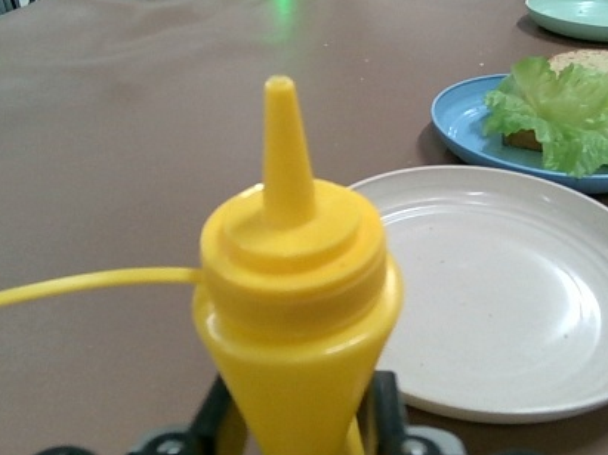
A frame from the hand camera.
How far into the scene is the upright yellow squeeze bottle near (x=298, y=282), counting from the camera, in cm?

10

